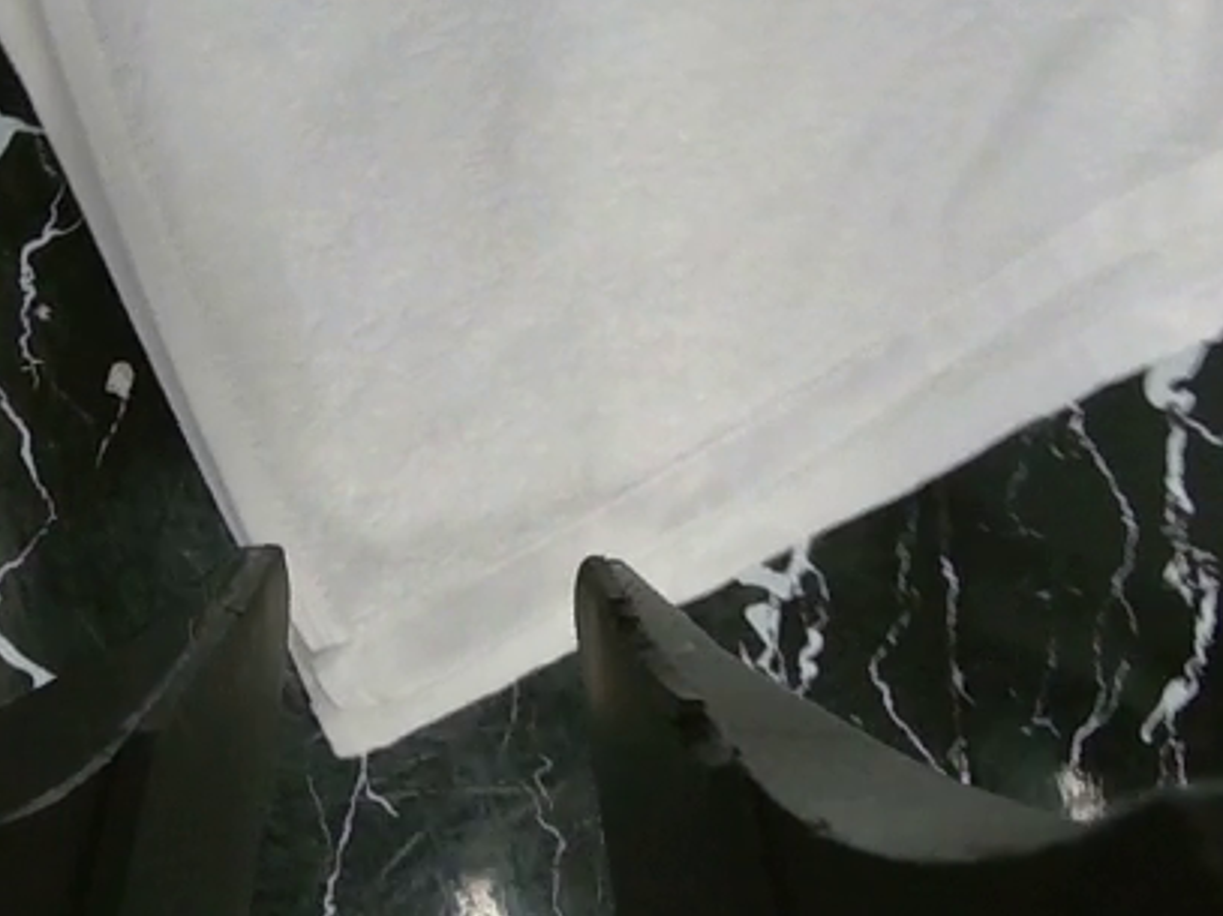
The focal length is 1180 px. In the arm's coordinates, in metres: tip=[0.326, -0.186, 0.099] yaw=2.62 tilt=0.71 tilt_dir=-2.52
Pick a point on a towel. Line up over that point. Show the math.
Towel: pixel (680, 154)
Going straight down, the gripper lands at: (285, 432)
Gap right in the picture ≈ 0.084 m
Gap up in the picture ≈ 0.055 m
Picture right, in the arm's axes = (cos(yaw), sin(yaw)) = (cos(2.62), sin(2.62)) = (-0.867, 0.498)
Picture up, in the arm's axes = (-sin(yaw), cos(yaw)) = (-0.498, -0.867)
Move = gap right × picture right + gap up × picture up = 0.084 × (-0.867, 0.498) + 0.055 × (-0.498, -0.867) = (-0.100, -0.006) m
New position = tip + move = (0.326, -0.186) + (-0.100, -0.006) = (0.226, -0.192) m
Length of the move = √((-0.100)² + (-0.006)²) = 0.100 m
Lined up to begin with (within 0.02 m)? 0.100 ≥ 0.02, so no
